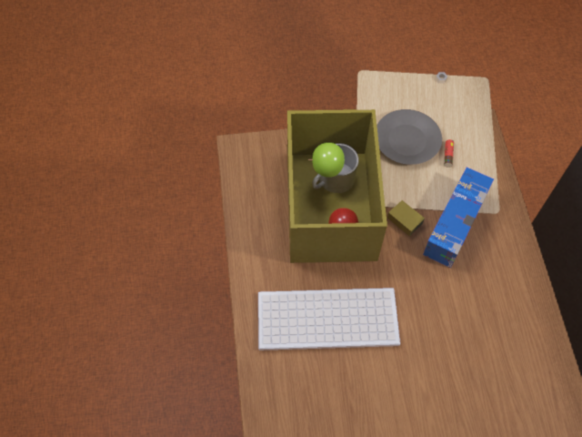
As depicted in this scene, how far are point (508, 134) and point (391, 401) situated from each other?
5.533ft

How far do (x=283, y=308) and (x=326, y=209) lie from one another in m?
0.272

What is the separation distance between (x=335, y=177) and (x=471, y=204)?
0.315 metres

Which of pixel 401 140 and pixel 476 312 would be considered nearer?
pixel 476 312

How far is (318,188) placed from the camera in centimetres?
167.0

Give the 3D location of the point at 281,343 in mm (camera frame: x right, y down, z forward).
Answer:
(-20, 266, 1500)

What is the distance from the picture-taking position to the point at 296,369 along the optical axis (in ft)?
4.881

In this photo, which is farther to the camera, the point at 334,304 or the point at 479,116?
the point at 479,116

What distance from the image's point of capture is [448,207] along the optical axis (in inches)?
62.71

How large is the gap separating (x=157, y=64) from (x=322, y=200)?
5.203 ft

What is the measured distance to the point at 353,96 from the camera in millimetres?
2919

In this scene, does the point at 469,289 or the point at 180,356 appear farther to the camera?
the point at 180,356

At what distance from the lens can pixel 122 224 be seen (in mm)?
2623

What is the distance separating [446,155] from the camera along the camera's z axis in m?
1.724

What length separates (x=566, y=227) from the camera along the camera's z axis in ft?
7.253

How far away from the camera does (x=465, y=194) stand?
1609 millimetres

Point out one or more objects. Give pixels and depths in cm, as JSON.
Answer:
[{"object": "keyboard", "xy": [327, 319], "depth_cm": 152.4}, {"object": "block", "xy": [406, 218], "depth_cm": 163.0}]

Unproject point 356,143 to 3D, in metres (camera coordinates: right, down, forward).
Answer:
(0.157, -0.181, 1.704)
